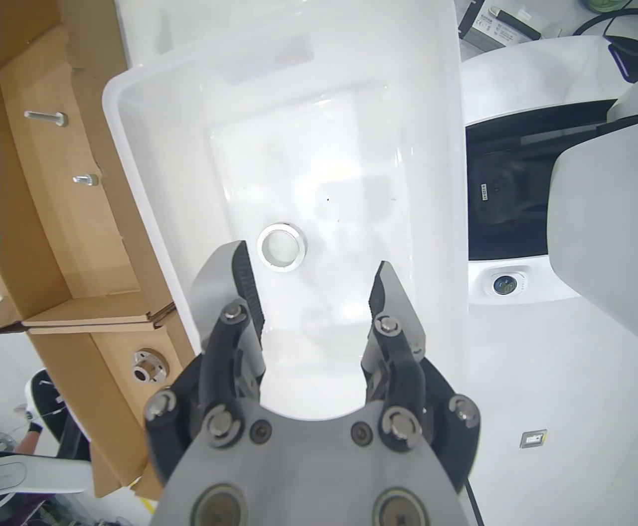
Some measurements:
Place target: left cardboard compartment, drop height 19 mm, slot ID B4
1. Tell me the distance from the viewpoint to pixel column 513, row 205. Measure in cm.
55.1
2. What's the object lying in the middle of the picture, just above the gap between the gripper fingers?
A pale ring.
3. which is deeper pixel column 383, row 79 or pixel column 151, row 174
pixel column 151, row 174
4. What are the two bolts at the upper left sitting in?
A brown cardboard box.
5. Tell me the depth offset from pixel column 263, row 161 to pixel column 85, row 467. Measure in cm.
81.8
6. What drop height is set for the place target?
The drop height is set to 19 mm.
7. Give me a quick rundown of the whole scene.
A two-finger gripper is open over a white plastic bin with a single ring in it. To the left are cardboard compartments holding two bolts and a round flanged metal part. On the right is part of a white machine with a dark recessed panel, on a white surface.
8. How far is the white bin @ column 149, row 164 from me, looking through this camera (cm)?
23.5
